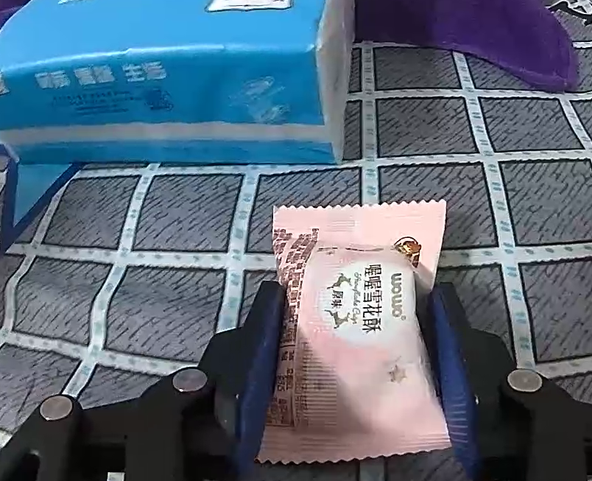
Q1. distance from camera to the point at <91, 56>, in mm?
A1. 131 millimetres, roughly.

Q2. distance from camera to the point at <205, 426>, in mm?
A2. 78 millimetres, roughly.

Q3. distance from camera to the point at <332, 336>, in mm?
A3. 106 millimetres, roughly.

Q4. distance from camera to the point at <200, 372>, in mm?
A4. 86 millimetres, roughly.

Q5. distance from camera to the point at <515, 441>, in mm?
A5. 67 millimetres, roughly.

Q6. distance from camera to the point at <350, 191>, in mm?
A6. 153 millimetres, roughly.

